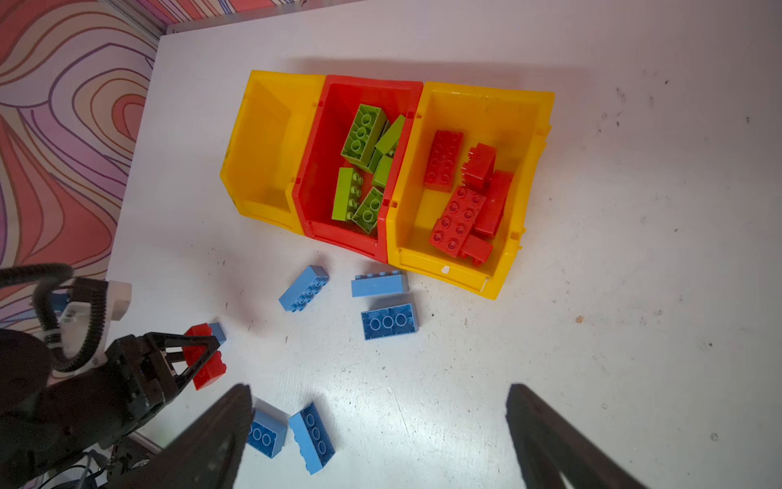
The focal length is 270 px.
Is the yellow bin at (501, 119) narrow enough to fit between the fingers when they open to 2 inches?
No.

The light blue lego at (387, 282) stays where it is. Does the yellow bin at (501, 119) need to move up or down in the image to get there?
Down.

